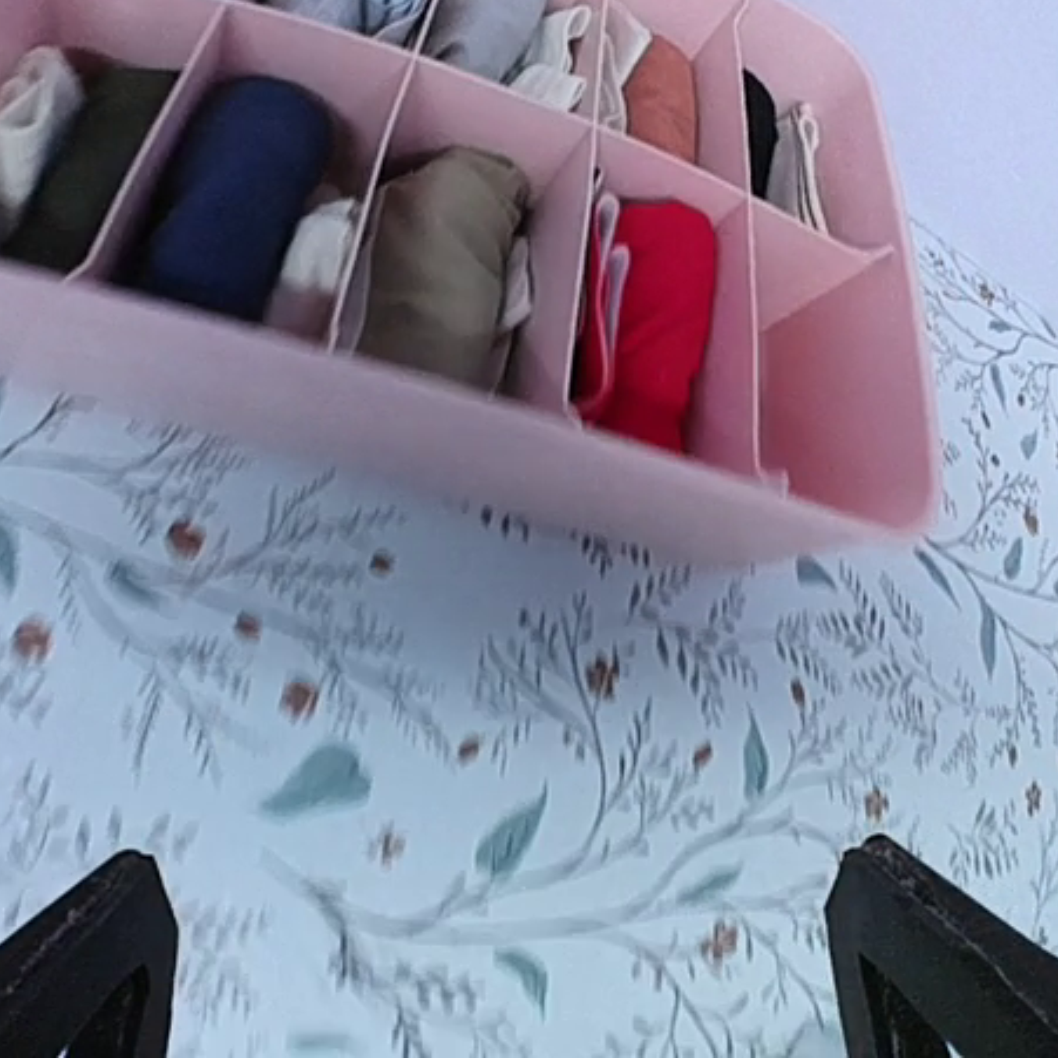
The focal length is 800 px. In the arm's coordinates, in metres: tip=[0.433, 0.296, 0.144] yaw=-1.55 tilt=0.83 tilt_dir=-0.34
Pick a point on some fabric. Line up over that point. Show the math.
Fabric: pixel (36, 102)
Spot straight below the gripper: (335, 816)
Offset right in the picture ~ -0.103 m
Offset up in the picture ~ 0.174 m
Picture right, in the arm's axes = (cos(yaw), sin(yaw)) = (cos(-1.55), sin(-1.55)) = (0.021, -1.000)
Picture up, in the arm's axes = (-sin(yaw), cos(yaw)) = (1.000, 0.021)
Move = offset right * picture right + offset up * picture up = -0.103 * (0.021, -1.000) + 0.174 * (1.000, 0.021) = (0.172, 0.107) m
New position = tip + move = (0.433, 0.296) + (0.172, 0.107) = (0.605, 0.403) m
Distance to move = sqrt(0.172**2 + 0.107**2) = 0.203 m
Lined up to begin with (within 0.02 m)? 0.203 >= 0.02, so no
